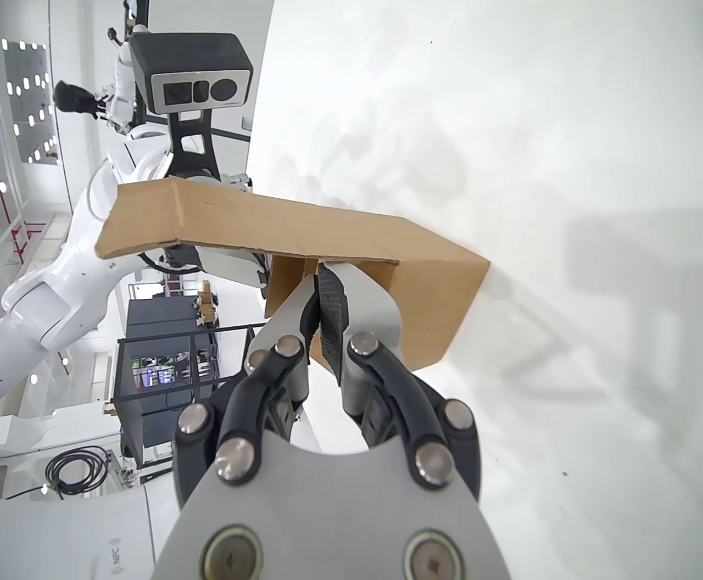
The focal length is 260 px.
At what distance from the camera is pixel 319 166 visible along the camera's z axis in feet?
1.067

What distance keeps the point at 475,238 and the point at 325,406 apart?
272 millimetres

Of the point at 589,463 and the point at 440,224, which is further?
the point at 440,224

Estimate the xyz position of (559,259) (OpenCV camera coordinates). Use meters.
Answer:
(0.108, -0.008, 0.127)

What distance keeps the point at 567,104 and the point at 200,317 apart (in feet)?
16.481

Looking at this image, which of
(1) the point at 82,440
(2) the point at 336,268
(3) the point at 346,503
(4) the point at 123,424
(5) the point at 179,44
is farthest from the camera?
(1) the point at 82,440

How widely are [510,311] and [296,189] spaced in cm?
31.9

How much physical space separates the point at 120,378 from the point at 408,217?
155.4cm

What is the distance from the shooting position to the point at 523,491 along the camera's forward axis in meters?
0.142

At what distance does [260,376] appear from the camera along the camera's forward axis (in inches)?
2.98

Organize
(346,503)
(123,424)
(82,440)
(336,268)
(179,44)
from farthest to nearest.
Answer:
(82,440) > (123,424) > (179,44) > (336,268) > (346,503)

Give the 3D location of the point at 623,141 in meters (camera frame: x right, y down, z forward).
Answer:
(0.121, -0.058, 0.103)

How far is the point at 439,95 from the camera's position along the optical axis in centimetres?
18.1

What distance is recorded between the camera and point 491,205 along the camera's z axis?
0.507ft

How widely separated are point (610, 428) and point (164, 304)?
529.5cm

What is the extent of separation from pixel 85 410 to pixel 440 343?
654.6 cm

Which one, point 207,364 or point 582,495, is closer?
point 582,495

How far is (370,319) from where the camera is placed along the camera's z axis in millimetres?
93

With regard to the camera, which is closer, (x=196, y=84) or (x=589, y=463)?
(x=589, y=463)

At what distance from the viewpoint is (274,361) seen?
8.1cm

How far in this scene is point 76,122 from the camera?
4235 mm

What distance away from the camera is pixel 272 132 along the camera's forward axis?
0.445 meters

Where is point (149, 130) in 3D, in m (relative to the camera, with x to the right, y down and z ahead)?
(-0.228, -0.170, 0.296)
